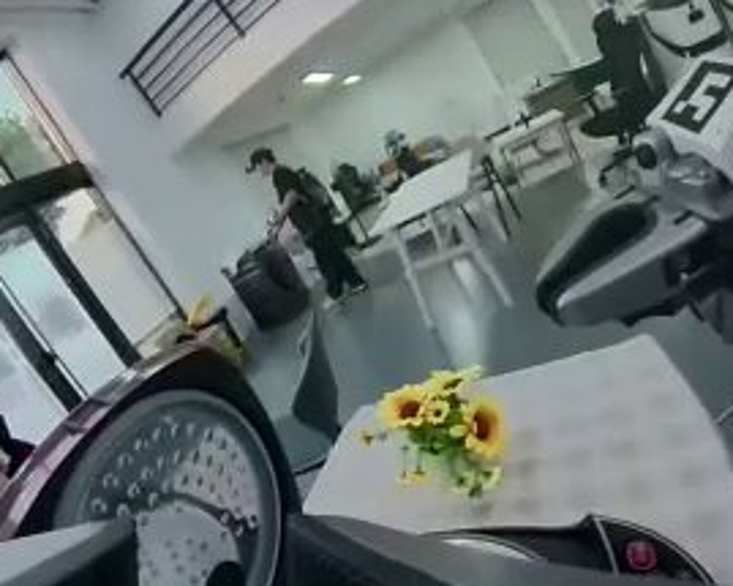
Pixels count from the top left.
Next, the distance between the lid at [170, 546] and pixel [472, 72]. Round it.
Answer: 28 feet
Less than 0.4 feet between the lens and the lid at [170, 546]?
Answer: no
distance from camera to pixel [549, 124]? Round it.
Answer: 14 feet
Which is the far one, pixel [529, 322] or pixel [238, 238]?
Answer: pixel [238, 238]
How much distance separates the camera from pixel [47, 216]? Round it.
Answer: 10 feet
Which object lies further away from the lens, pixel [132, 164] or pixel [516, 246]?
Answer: pixel [132, 164]
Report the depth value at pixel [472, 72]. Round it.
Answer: 24 feet
